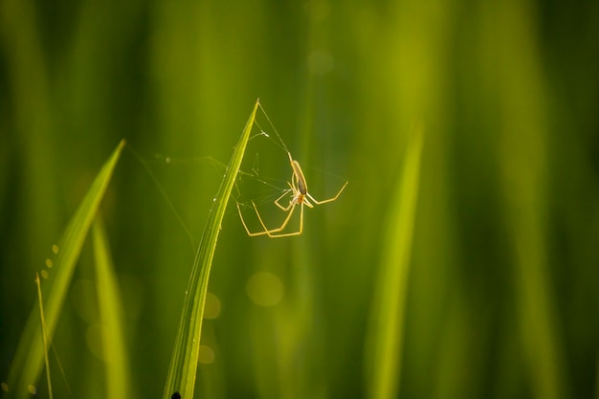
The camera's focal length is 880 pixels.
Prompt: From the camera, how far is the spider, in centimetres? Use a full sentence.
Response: The spider has a depth from the camera of 18.6 cm.

